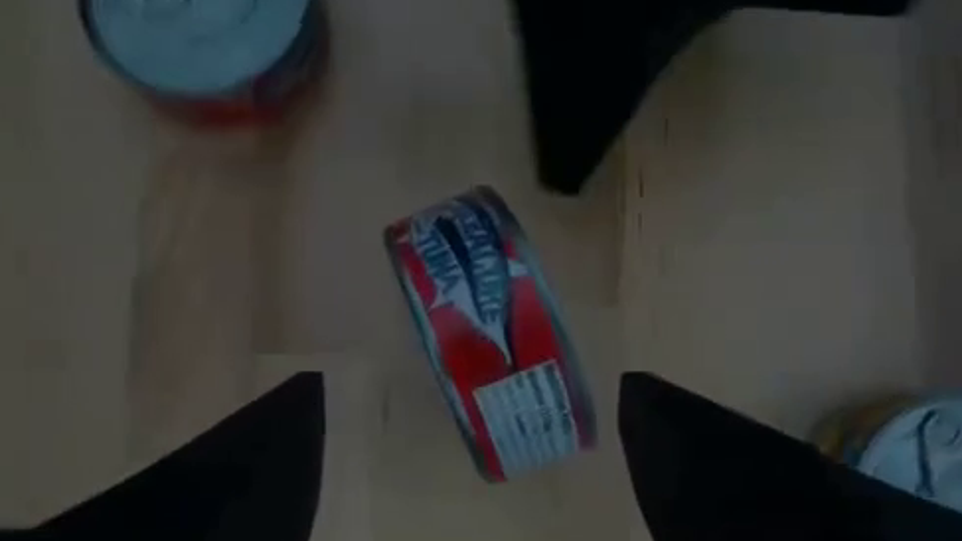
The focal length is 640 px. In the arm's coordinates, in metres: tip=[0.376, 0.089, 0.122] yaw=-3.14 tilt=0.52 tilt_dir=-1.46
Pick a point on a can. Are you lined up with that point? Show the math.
Can: at (463, 261)
Spot straight below the gripper: (467, 394)
Gap right in the picture: about -0.001 m
Gap up in the picture: about 0.033 m
Picture right, in the arm's axes = (cos(yaw), sin(yaw)) = (cos(-3.14), sin(-3.14)) = (-1.000, -0.002)
Picture up, in the arm's axes = (-sin(yaw), cos(yaw)) = (0.002, -1.000)
Move = gap right * picture right + gap up * picture up = -0.001 * (-1.000, -0.002) + 0.033 * (0.002, -1.000) = (0.001, -0.033) m
Goal = tip + move = (0.376, 0.089) + (0.001, -0.033) = (0.377, 0.056) m
Distance to move = sqrt(0.001^2 + (-0.033)^2) = 0.033 m
Lined up (within 0.02 m)? 0.033 >= 0.02, so no
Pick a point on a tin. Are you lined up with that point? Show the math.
Tin: at (947, 445)
Spot straight below the gripper: (467, 394)
Gap right in the picture: about 0.153 m
Gap up in the picture: about -0.015 m
Picture right, in the arm's axes = (cos(yaw), sin(yaw)) = (cos(-3.14), sin(-3.14)) = (-1.000, -0.002)
Picture up, in the arm's axes = (-sin(yaw), cos(yaw)) = (0.002, -1.000)
Move = gap right * picture right + gap up * picture up = 0.153 * (-1.000, -0.002) + (-0.015) * (0.002, -1.000) = (-0.153, 0.015) m
Goal = tip + move = (0.376, 0.089) + (-0.153, 0.015) = (0.223, 0.104) m
Distance to move = sqrt((-0.153)^2 + 0.015^2) = 0.154 m
Lined up (within 0.02 m)? 0.154 >= 0.02, so no
